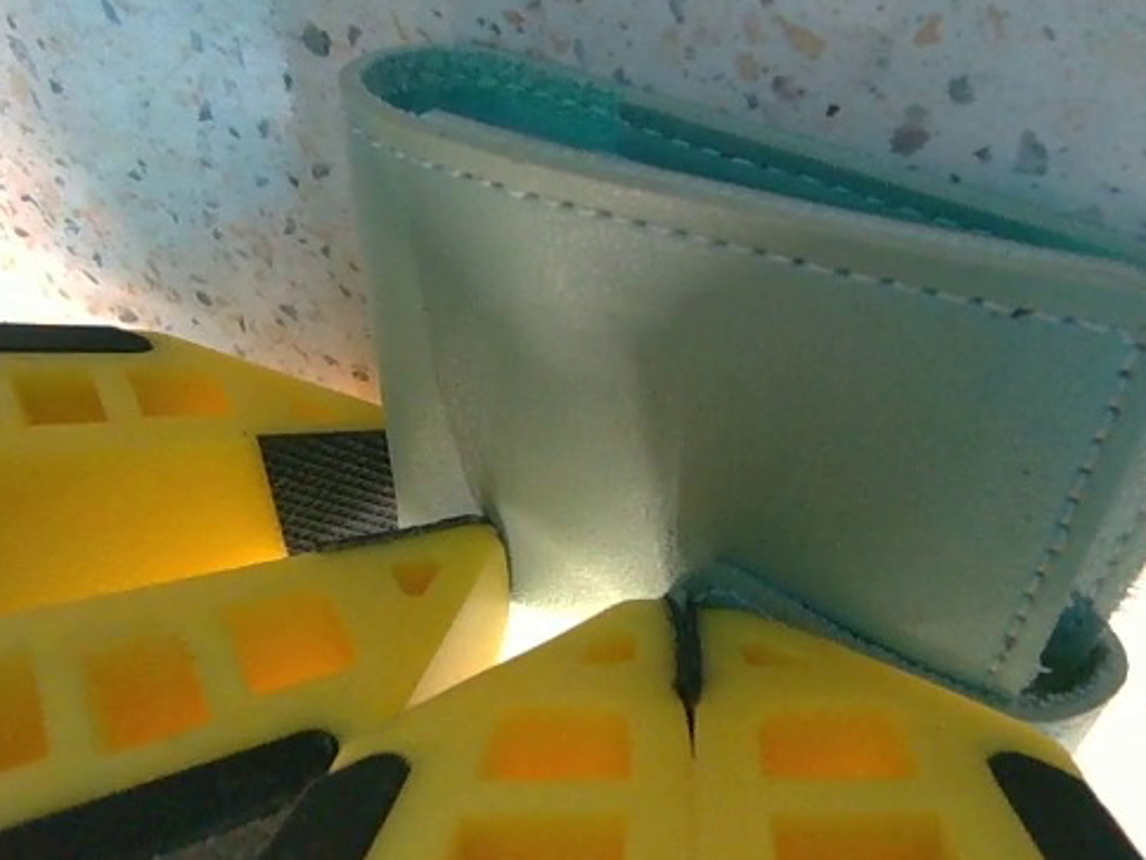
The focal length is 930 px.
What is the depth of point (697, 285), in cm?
7.2
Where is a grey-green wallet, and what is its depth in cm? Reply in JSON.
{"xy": [898, 413], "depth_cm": 7.2}
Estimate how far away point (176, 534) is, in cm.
10.3
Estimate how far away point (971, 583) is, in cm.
7.7
